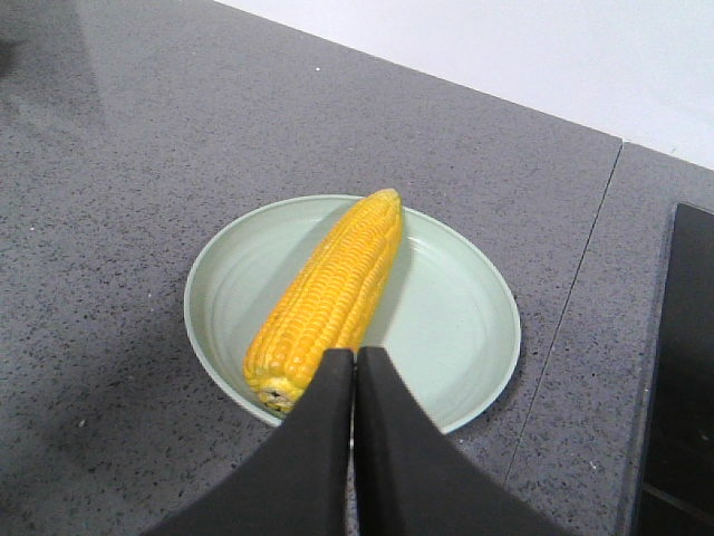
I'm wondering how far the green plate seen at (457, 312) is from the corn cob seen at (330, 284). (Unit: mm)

Somewhere around 83 mm.

